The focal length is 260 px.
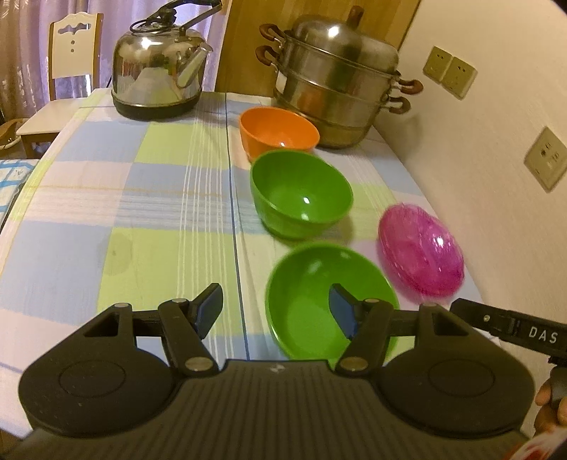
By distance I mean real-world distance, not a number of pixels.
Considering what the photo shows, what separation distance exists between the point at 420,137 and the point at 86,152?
781 mm

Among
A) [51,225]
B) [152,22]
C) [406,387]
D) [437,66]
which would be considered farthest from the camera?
[437,66]

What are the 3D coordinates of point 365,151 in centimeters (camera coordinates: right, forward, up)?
(23.0, 64.2, 18.9)

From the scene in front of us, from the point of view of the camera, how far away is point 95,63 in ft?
3.336

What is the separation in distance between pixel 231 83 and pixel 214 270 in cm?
57.2

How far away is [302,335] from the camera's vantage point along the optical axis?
0.928 ft

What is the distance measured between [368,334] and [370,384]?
0.024 meters

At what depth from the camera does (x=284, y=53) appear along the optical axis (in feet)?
1.591

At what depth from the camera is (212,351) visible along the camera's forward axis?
26.2 centimetres

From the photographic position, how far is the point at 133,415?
0.037 m

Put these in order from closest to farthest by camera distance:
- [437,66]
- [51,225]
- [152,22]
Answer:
1. [51,225]
2. [152,22]
3. [437,66]

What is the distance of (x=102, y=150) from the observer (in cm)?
41.2

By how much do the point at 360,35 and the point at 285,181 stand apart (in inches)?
13.74

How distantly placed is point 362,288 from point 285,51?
0.495 meters

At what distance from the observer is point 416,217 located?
438 mm

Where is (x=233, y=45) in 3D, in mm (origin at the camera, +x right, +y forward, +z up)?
(-114, 576, 473)

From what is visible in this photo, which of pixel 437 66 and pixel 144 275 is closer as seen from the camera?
pixel 144 275

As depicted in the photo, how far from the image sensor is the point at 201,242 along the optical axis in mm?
351

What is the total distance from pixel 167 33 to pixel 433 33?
2.207 feet

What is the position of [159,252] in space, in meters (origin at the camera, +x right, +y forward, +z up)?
(-0.155, 0.323, -0.037)

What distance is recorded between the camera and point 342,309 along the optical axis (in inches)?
4.49

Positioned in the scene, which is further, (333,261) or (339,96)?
(339,96)
